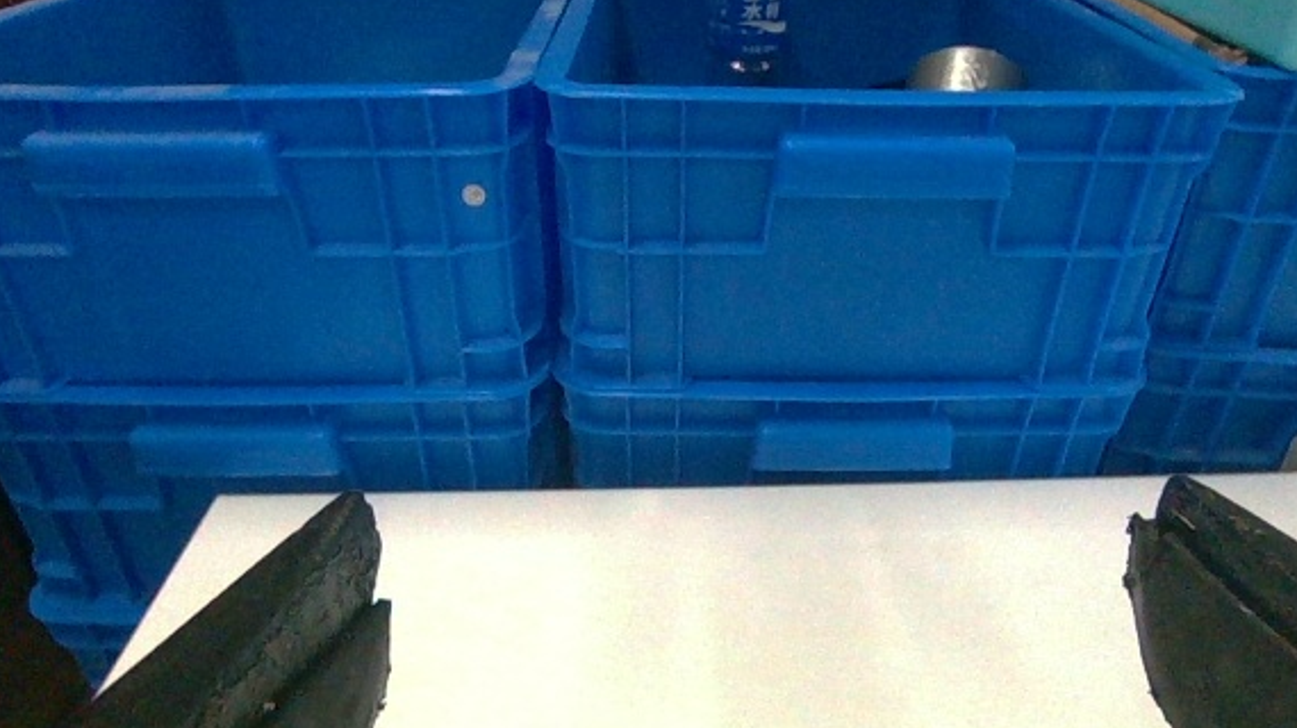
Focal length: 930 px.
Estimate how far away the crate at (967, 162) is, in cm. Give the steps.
Actual size ≈ 29.9 cm
Endpoints: (559, 165), (1205, 161)
Size in the image = √((1205 − 559)² + (165 − 161)²) = 646 px
Distance = focal length × actual size / size in the image = 930 × 29.9 / 646 = 43.0 cm
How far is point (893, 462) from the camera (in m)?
0.492
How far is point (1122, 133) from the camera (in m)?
0.414
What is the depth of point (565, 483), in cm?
53.9
